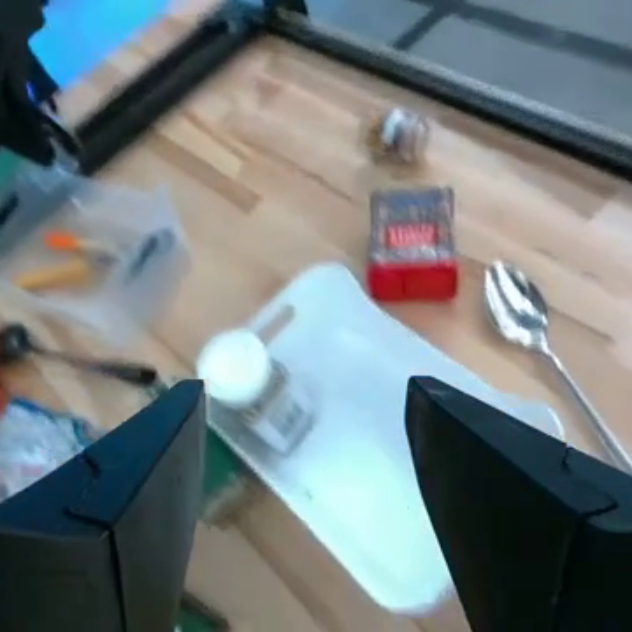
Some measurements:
How far left/right, up/down and in/out from the fingertips is the white tray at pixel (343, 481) in mm? Positive means left and down and forward.
-43, 193, 235
What is the separation between the fingertips and the spoon at pixel (515, 299) in mm?
348
